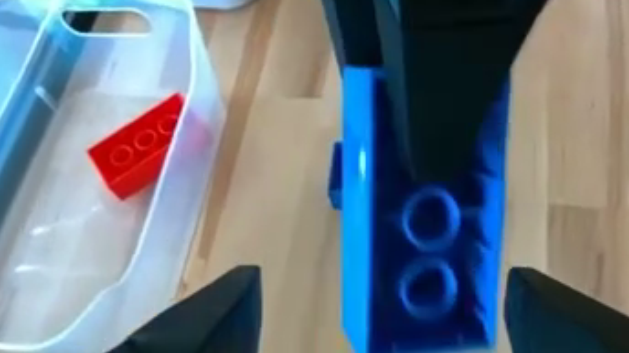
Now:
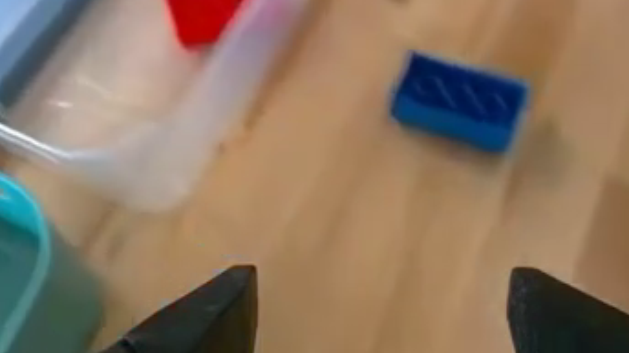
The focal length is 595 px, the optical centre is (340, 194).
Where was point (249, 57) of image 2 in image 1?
[185, 191]
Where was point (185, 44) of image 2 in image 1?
[121, 197]
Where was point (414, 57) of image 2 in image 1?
[336, 146]
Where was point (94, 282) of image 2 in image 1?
out of view
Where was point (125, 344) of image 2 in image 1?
on the gripper
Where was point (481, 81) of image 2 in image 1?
hidden
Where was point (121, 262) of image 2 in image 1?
out of view
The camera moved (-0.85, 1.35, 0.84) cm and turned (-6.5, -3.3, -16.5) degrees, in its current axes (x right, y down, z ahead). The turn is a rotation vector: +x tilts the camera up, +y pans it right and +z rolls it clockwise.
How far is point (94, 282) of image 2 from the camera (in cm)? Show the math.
In image 1: out of view, so can't triangulate
Estimated depth ≈ 27.5 cm
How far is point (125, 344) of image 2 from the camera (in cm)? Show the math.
In image 1: it moves with the camera, so can't triangulate
Estimated depth ≈ 7.3 cm
